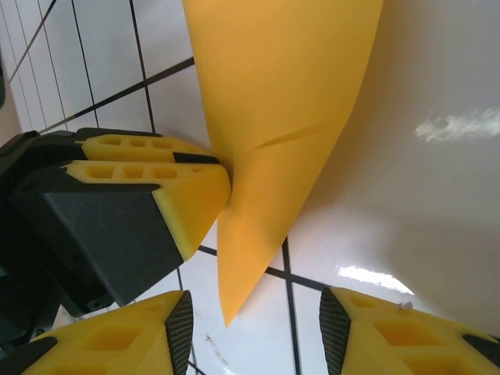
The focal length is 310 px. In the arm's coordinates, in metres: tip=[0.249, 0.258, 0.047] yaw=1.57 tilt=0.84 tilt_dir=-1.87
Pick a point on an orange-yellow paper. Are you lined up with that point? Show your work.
Orange-yellow paper: pixel (282, 62)
Going straight down, the gripper lands at: (327, 264)
Gap right in the image ~ -0.017 m
Gap up in the image ~ 0.073 m
Image right, in the arm's axes = (cos(yaw), sin(yaw)) = (cos(1.57), sin(1.57)) = (0.001, 1.000)
Image up, in the arm's axes = (-sin(yaw), cos(yaw)) = (-1.000, 0.001)
Move = gap right * image right + gap up * image up = -0.017 * (0.001, 1.000) + 0.073 * (-1.000, 0.001) = (-0.073, -0.017) m
Target = tip + move = (0.249, 0.258) + (-0.073, -0.017) = (0.176, 0.241) m
Distance to move = sqrt((-0.073)**2 + (-0.017)**2) = 0.075 m
Lined up (within 0.02 m)? 0.075 >= 0.02, so no
